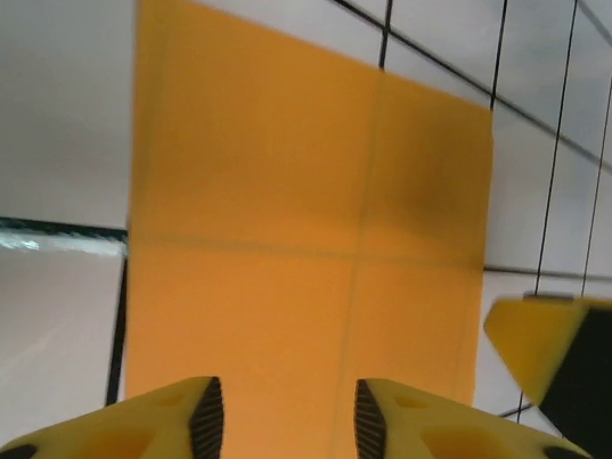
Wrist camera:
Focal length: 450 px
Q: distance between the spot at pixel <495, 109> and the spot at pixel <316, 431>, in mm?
Roughly 203 millimeters.
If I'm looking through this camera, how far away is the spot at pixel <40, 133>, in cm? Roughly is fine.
Its depth is about 11 centimeters.
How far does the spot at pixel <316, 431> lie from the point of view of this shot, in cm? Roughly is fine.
19 centimeters.
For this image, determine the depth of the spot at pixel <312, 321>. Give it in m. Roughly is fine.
Approximately 0.18 meters.
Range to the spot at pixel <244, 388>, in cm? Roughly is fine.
About 16 centimeters.
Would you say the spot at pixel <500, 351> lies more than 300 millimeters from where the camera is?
No.
